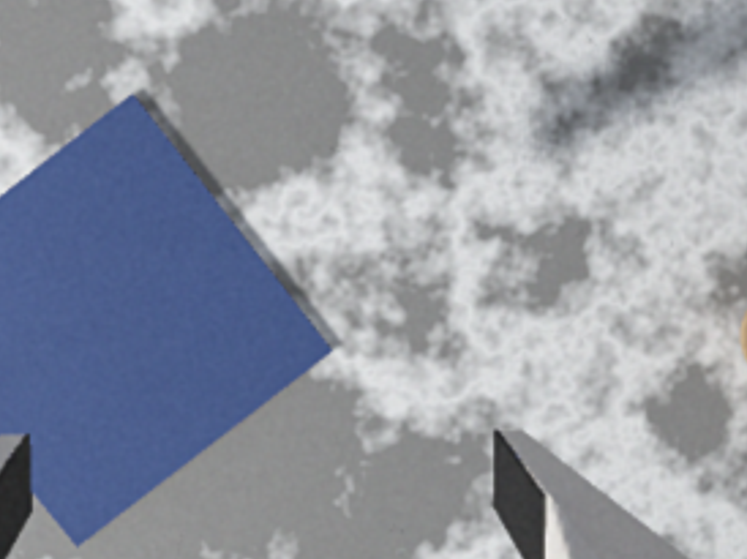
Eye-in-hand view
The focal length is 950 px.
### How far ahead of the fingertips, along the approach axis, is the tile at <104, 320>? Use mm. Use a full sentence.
The axial distance from the jaws to the tile at <104, 320> is 92 mm.

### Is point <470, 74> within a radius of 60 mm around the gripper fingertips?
No.

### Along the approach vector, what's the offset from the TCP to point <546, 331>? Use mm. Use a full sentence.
For the fingertips to be even with point <546, 331>, the arm must advance 98 mm.

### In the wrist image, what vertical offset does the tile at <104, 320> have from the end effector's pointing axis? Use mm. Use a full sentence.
On the wrist cam picture, the tile at <104, 320> is away from where the fingers aim, vertically, by 5 mm up.

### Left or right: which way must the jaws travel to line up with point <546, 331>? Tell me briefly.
Relative to my fingers, point <546, 331> is on my right.

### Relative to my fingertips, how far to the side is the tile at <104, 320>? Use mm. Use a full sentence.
The lateral move that lines the hand up with the tile at <104, 320> is 42 mm to the left.

